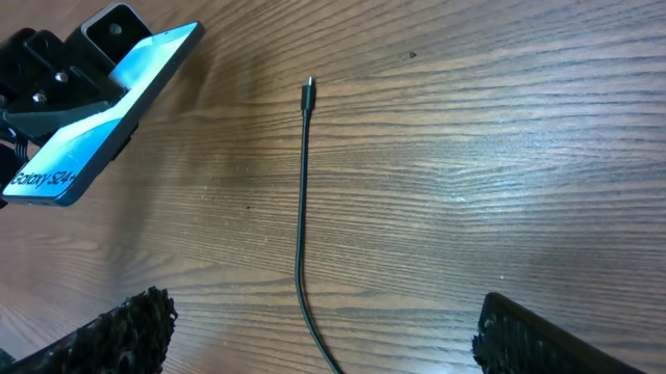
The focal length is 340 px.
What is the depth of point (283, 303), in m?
0.303
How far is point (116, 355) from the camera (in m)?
0.069
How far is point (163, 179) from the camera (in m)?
0.400
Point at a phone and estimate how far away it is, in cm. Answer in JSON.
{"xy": [56, 176], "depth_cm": 18.8}
